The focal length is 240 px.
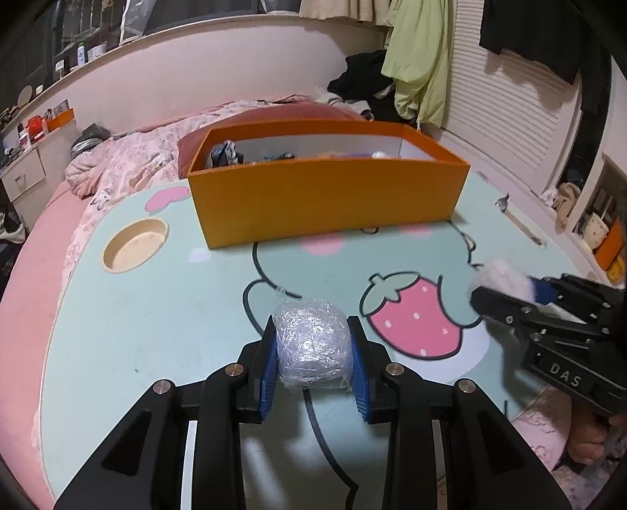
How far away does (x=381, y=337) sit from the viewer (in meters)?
0.137

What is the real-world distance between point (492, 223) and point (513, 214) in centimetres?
8.1

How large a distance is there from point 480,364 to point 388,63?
1183 mm

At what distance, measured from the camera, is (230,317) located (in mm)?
144

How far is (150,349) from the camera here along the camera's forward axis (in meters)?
0.120

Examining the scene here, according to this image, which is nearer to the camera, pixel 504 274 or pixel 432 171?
pixel 504 274

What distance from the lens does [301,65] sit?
105.3 centimetres

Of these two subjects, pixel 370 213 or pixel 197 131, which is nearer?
pixel 370 213

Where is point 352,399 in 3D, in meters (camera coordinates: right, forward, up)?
(0.020, 0.110, -0.075)

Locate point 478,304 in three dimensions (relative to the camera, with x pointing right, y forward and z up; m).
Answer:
(0.114, 0.138, -0.034)

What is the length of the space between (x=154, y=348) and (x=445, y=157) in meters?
0.304

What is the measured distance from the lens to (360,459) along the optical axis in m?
0.085

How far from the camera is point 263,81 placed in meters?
1.067

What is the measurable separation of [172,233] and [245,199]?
0.096 metres

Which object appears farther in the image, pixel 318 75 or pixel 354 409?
pixel 318 75

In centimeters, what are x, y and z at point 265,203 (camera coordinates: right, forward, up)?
(-3.4, 16.9, 3.7)

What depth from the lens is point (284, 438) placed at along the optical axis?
9.3 centimetres

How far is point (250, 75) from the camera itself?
101.9 cm

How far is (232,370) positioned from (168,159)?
25.82 inches

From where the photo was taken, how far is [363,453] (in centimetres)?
8.7

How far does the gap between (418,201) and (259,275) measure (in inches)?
5.93

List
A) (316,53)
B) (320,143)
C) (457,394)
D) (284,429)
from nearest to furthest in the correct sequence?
(457,394)
(284,429)
(320,143)
(316,53)

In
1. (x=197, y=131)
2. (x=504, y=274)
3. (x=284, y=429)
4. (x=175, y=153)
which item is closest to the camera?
(x=284, y=429)
